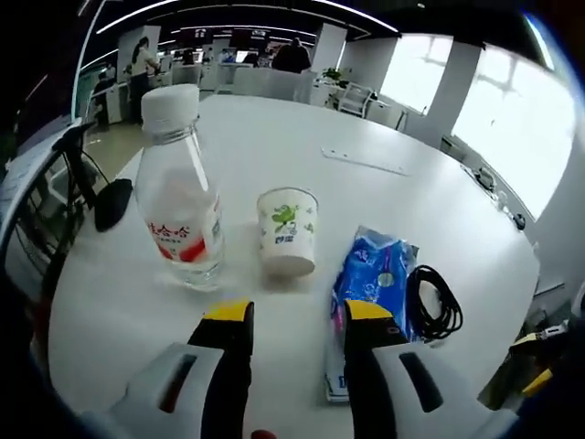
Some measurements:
<question>What's the camera depth reading for the surface at (x=392, y=214), in centimetres? Number only.</question>
<answer>33.0</answer>
<question>For this image, determine the depth of the surface at (x=268, y=278). I need it in centimetres. Number only.</question>
<answer>19.6</answer>
<question>Along the viewing direction, how far away is the surface at (x=323, y=99), in centimetres? Number only.</question>
<answer>276.8</answer>
<question>Compute the depth of the surface at (x=190, y=346) in camera coordinates. I need it in centimetres. Number only.</question>
<answer>5.8</answer>
<question>Depth estimate for the surface at (x=217, y=134), please. I need it in centimetres. Number only.</question>
<answer>41.1</answer>
<question>Depth estimate for the surface at (x=236, y=191), please. I need it in centimetres. Number only.</question>
<answer>28.1</answer>
